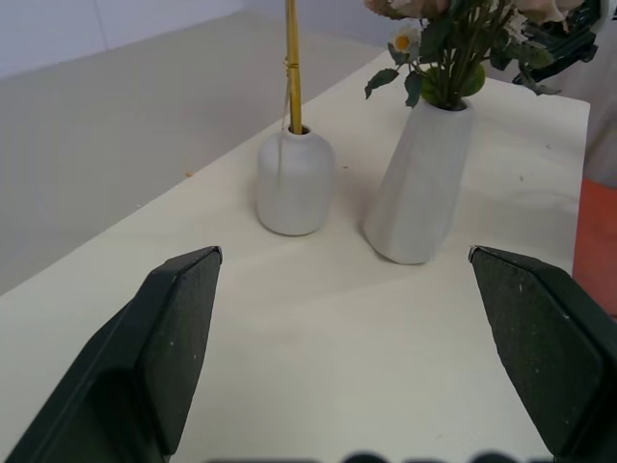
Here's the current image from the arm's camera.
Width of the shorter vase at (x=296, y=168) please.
6.6 centimetres
